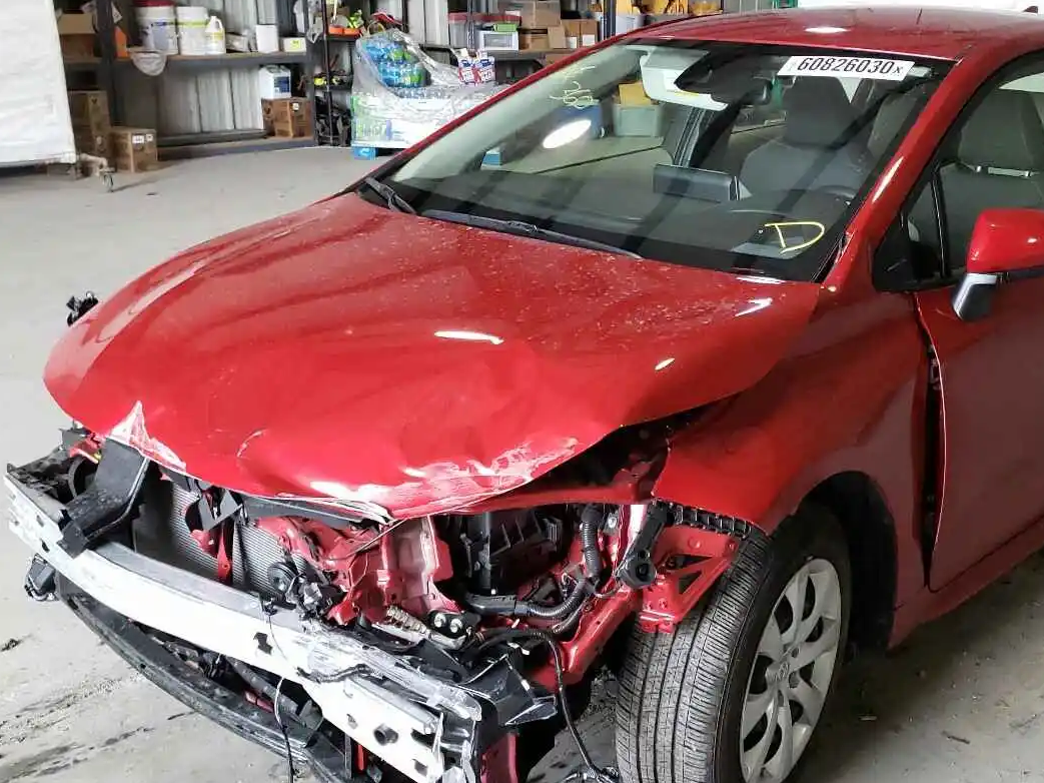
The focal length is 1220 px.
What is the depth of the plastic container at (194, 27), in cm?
912.5
